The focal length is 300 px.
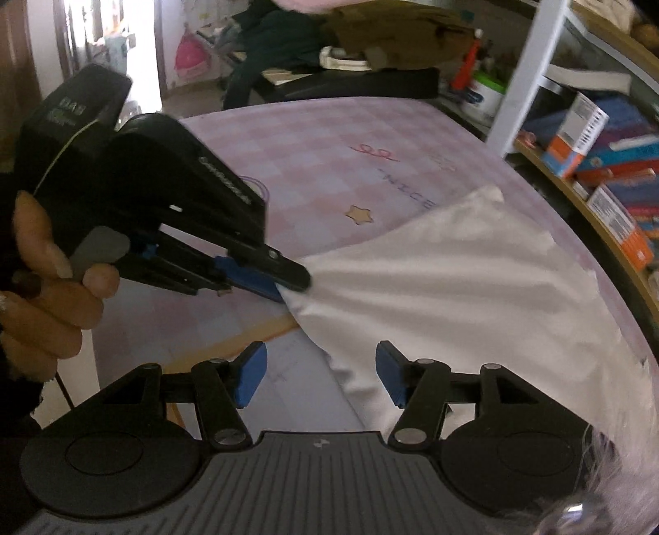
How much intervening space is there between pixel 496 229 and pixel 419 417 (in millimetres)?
306

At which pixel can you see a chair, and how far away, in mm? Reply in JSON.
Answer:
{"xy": [329, 53], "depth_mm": 453}

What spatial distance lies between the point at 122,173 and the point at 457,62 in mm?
605

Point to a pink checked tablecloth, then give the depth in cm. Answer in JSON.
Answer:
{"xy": [329, 152], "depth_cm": 34.3}

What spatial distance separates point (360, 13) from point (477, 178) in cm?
34.6

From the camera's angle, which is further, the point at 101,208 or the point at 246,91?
the point at 246,91

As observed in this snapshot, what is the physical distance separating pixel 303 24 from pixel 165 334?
58.2cm

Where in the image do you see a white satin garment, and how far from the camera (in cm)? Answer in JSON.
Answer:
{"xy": [453, 288], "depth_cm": 24.6}

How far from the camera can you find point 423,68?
47.2 cm

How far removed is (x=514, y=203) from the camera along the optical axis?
35.0cm

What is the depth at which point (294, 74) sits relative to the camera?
18.30 inches

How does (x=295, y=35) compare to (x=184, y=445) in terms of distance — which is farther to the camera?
(x=295, y=35)

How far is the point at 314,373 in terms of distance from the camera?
19.1 centimetres

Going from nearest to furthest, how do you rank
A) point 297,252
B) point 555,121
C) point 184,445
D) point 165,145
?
point 184,445
point 165,145
point 297,252
point 555,121

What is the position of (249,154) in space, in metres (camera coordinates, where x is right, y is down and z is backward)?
(-0.077, -0.135, -0.321)

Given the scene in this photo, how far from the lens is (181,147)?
0.106 metres

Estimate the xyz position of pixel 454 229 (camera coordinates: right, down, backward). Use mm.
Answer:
(137, -46, -289)

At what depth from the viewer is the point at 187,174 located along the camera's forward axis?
112 millimetres

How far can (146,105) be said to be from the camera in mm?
1795

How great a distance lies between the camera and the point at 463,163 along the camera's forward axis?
0.385 meters
